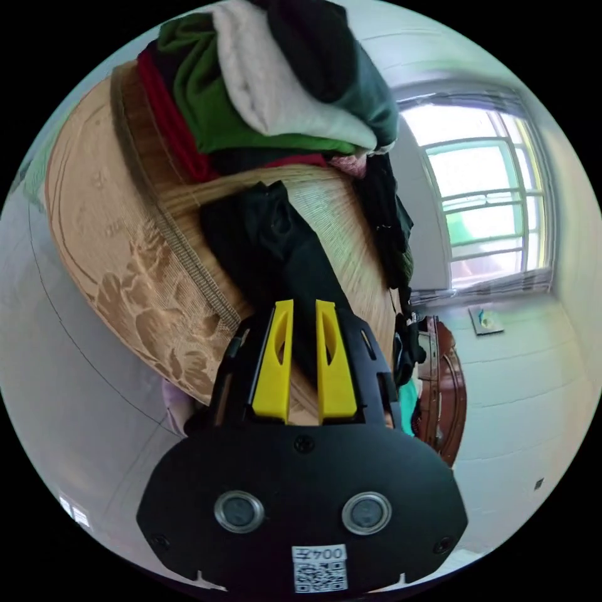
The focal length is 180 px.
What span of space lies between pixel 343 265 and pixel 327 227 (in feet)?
0.352

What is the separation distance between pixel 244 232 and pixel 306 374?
226mm

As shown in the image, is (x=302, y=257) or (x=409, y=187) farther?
(x=409, y=187)

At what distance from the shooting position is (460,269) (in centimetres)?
209.5

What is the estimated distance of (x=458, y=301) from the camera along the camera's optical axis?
89.15 inches

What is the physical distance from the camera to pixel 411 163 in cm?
156.9

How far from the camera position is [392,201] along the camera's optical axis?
656 mm

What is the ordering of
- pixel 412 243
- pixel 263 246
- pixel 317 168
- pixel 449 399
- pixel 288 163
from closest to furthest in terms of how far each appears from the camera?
pixel 263 246
pixel 288 163
pixel 317 168
pixel 449 399
pixel 412 243

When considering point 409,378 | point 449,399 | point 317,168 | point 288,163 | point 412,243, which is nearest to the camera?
point 288,163

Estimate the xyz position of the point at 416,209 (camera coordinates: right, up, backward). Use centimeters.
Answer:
(152.4, 133.2, -190.0)

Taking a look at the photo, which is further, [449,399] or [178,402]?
[449,399]

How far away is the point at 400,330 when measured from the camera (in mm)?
1038

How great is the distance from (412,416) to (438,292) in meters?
2.102

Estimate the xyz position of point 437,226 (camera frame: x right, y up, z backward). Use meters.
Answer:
(1.865, 1.135, -1.899)

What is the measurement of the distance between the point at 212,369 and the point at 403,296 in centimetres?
152.0

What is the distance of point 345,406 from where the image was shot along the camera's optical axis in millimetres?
63

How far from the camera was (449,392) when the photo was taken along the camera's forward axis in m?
1.431

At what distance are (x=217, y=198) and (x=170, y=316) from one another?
15.5cm

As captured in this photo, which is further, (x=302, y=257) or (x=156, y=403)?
(x=156, y=403)

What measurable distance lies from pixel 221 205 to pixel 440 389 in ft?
7.569

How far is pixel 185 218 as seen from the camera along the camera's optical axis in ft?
0.500

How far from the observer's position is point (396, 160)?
5.319 ft

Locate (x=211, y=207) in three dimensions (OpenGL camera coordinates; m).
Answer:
(-0.102, 0.111, -0.162)
